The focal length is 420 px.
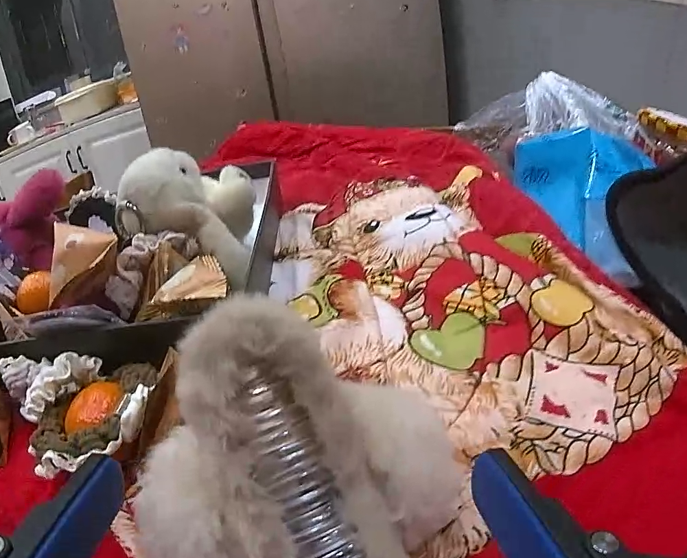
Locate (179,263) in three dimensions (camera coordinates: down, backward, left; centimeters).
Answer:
(-0.9, -20.5, 8.4)

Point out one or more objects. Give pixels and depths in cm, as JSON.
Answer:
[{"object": "blue bag", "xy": [572, 174], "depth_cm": 26.9}]

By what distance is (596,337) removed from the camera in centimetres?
17.4

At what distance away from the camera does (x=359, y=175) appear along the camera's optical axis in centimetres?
36.9

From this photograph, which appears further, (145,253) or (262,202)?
(262,202)

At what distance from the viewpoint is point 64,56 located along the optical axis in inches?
62.21

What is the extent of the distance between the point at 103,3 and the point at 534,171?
84.40 inches

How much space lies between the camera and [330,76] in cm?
109.6

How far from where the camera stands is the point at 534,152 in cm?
29.7

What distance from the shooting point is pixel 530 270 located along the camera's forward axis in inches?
8.26

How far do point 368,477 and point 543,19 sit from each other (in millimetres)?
911

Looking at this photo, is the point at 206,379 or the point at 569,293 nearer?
the point at 206,379

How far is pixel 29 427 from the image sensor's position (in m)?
0.172

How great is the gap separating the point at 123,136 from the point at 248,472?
1.729 meters

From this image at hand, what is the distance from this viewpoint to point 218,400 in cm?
9.3

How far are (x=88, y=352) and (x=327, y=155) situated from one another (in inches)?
12.64

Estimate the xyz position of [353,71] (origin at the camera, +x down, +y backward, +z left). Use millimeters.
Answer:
(-590, -1095, -39)

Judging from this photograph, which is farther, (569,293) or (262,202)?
(262,202)
